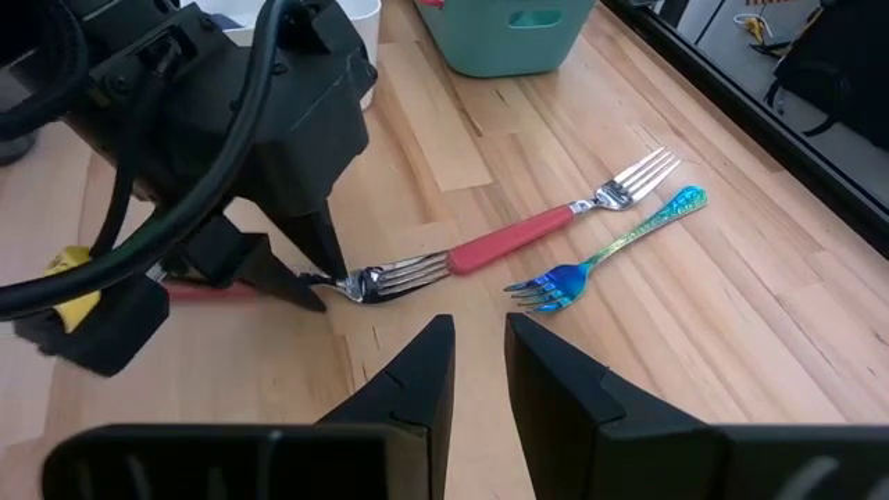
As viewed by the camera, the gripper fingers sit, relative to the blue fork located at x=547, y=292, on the left.
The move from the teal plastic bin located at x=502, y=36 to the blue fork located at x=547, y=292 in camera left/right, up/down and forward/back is 1cm to the right, 21cm down and 10cm back.
